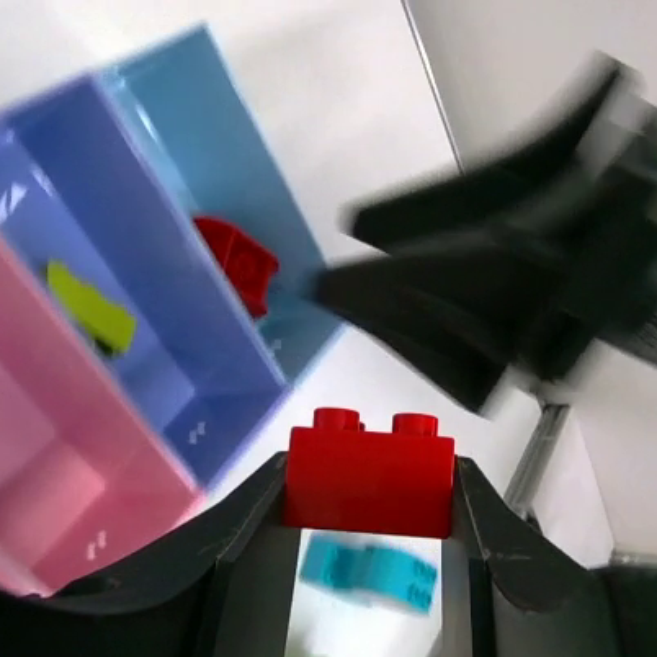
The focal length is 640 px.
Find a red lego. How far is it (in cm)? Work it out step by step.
Location: (355, 481)
Edge pixels: (366, 532), (372, 432)
Size in the image = sqrt((372 - 366)^2 + (532 - 432)^2) = 100 px
Actual size: about 1.9 cm
Depth = focal length * actual size / size in the image = 640 * 1.9 / 100 = 12.2 cm
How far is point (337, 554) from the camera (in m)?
0.44
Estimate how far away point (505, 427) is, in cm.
71.4
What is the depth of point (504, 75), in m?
0.64
